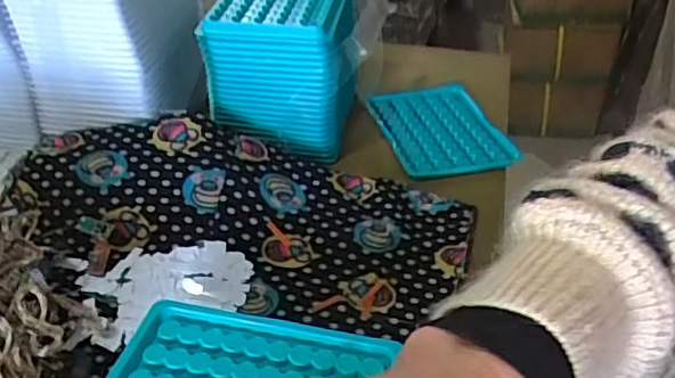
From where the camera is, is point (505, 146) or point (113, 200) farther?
point (505, 146)

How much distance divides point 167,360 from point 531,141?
1865 mm

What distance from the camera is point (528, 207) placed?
11.12 inches

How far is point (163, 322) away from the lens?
327 millimetres

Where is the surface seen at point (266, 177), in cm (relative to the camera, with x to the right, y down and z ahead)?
(-4.9, -0.8, 44.1)

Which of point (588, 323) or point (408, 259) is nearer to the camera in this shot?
point (588, 323)

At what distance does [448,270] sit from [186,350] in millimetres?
166

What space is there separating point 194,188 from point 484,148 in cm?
23.6

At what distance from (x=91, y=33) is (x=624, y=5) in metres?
1.71

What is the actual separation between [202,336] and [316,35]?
0.714ft

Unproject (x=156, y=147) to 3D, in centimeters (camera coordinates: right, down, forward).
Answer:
(-12.3, -2.8, 43.8)

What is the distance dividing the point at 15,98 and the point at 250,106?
173 mm

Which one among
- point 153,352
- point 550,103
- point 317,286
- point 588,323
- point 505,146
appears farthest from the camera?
point 550,103

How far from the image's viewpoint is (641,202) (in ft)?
0.88

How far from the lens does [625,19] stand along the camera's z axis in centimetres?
181.9

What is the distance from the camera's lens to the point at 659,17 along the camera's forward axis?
1.98 m

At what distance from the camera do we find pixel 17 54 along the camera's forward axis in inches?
17.91

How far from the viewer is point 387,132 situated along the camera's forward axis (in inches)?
21.23

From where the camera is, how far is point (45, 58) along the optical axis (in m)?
0.46

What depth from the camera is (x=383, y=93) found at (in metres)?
0.59

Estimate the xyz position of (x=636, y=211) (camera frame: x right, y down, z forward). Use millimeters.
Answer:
(124, 9, 267)

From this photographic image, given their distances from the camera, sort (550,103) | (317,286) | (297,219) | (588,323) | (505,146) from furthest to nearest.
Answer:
(550,103), (505,146), (297,219), (317,286), (588,323)

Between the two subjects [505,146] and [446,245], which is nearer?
[446,245]
